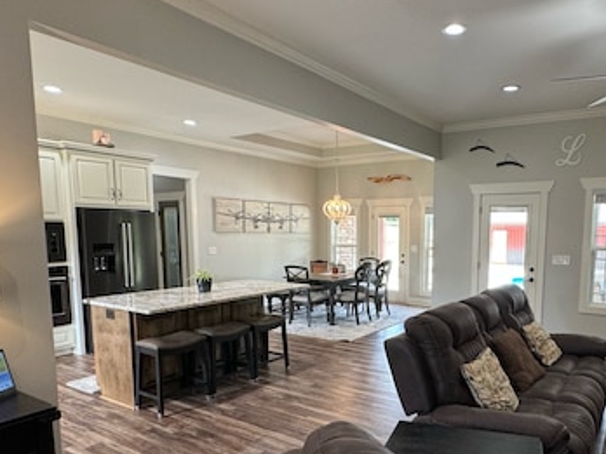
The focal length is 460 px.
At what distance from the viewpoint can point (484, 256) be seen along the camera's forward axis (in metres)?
6.04

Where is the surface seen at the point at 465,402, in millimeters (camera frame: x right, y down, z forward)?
(918, 988, 2389)

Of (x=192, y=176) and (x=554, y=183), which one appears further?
(x=192, y=176)

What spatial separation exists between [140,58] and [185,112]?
2.76 m

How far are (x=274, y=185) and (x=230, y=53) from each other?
5.32m

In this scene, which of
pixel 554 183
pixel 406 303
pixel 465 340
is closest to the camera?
pixel 465 340

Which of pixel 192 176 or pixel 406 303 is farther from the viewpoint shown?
pixel 406 303

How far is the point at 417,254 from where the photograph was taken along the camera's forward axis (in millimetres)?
8762

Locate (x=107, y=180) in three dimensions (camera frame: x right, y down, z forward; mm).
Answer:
(-2193, -487, 6038)

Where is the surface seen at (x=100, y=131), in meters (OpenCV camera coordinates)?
(-2.30, -1.07, 6.21)

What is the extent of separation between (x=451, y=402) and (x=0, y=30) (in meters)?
2.83

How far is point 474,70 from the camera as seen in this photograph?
4214mm

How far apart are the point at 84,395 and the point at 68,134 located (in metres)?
3.19

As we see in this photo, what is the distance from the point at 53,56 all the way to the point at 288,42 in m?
1.78

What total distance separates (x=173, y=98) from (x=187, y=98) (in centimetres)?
15

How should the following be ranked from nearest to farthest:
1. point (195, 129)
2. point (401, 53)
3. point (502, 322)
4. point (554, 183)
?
point (502, 322) < point (401, 53) < point (554, 183) < point (195, 129)

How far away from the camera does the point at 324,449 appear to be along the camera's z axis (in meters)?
1.13

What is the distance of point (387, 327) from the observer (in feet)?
22.2

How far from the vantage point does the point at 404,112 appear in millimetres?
5611

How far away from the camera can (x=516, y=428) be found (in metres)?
1.97

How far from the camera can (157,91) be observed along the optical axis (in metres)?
4.96

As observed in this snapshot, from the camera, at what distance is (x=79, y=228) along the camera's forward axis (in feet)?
18.9

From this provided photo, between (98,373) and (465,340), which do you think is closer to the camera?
(465,340)
